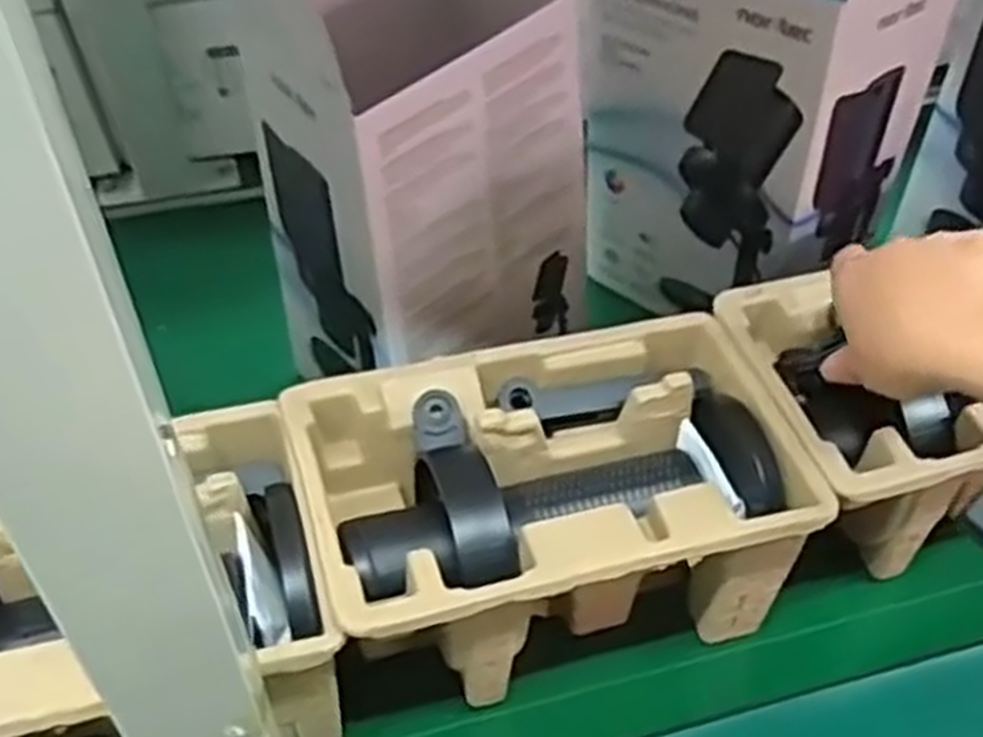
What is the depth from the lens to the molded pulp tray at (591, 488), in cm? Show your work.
Opposite edges: (317, 569), (816, 463)
Physical size across the view ≈ 24.9 cm
Apparent size = √((816 - 317)² + (569 - 463)²) = 510 px
Focal length ≈ 1060 px
Distance = focal length · physical size / apparent size = 1060 · 24.9 / 510 = 51.8 cm
